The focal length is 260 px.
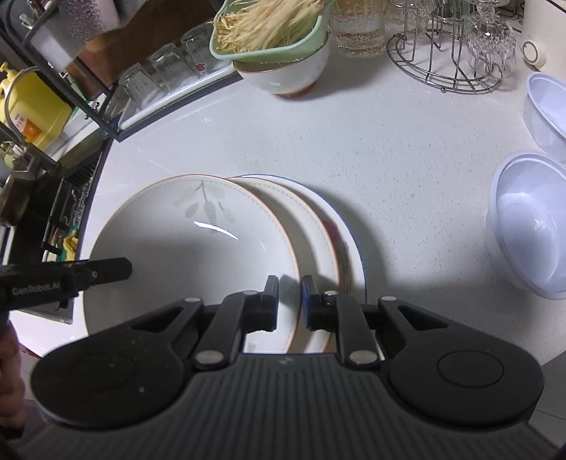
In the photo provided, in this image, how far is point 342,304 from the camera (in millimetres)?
88

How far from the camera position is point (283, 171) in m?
0.257

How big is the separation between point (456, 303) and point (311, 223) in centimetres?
12.9

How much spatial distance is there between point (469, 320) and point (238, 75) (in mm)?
413

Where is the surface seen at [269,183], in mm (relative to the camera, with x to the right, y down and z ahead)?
(-12, -23, 179)

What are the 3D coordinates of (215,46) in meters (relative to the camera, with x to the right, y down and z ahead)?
(-0.081, -0.194, 0.244)

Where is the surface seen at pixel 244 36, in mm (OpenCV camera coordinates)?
(-45, -194, 231)

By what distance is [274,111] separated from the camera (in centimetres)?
30.0

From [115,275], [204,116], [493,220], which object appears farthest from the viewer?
[204,116]

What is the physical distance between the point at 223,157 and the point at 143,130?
0.719 ft

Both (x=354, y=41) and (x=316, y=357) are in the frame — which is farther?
(x=354, y=41)

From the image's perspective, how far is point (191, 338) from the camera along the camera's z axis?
0.233ft

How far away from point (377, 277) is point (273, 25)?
9.89 inches

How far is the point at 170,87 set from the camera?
1.296 feet

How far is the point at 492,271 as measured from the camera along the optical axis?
158mm

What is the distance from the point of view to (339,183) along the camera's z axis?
0.763ft

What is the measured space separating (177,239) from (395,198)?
18.3 centimetres

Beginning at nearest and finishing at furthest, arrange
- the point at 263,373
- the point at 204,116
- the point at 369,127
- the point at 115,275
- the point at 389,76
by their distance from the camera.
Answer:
the point at 263,373, the point at 115,275, the point at 369,127, the point at 389,76, the point at 204,116

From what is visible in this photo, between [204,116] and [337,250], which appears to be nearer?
[337,250]

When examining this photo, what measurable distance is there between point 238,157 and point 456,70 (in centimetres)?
29.2

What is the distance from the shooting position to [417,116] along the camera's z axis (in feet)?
0.778

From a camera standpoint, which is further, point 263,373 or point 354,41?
point 354,41

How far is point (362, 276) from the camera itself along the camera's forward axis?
14.4cm
